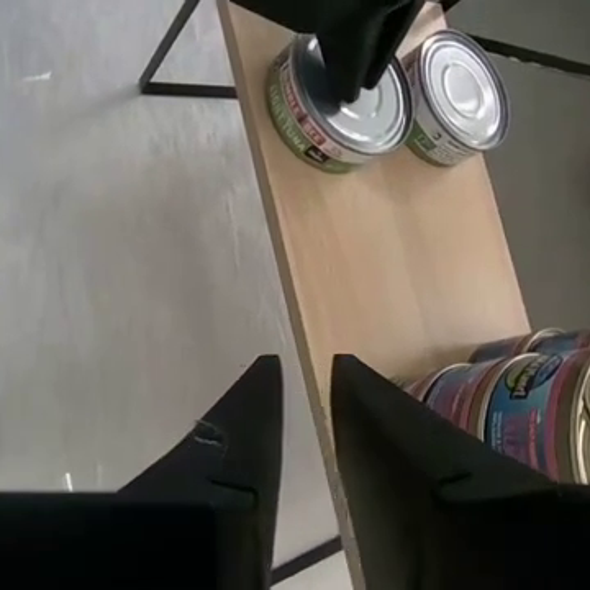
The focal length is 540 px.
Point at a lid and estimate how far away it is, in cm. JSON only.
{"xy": [462, 89], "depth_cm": 35.0}
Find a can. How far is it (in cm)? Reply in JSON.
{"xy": [336, 133], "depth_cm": 29.0}
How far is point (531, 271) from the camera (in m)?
2.027
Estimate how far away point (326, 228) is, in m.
0.313
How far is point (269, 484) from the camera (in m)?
0.079
